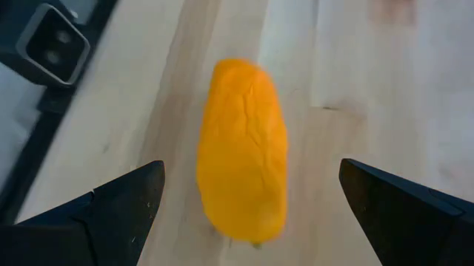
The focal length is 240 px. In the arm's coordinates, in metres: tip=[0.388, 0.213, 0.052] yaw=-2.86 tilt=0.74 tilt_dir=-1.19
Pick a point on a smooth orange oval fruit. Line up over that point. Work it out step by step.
Smooth orange oval fruit: pixel (243, 151)
Spot straight below the gripper: (258, 177)
Gap right in the picture ≈ -0.008 m
Gap up in the picture ≈ 0.014 m
Picture right, in the arm's axes = (cos(yaw), sin(yaw)) = (cos(-2.86), sin(-2.86)) = (-0.961, -0.278)
Picture up, in the arm's axes = (-sin(yaw), cos(yaw)) = (0.278, -0.961)
Move = gap right · picture right + gap up · picture up = -0.008 · (-0.961, -0.278) + 0.014 · (0.278, -0.961) = (0.012, -0.011) m
Goal = tip + move = (0.388, 0.213) + (0.012, -0.011) = (0.400, 0.202) m
Length of the move = √(0.012² + (-0.011)²) = 0.016 m
Lined up to begin with (within 0.02 m)? 0.016 < 0.02, so yes
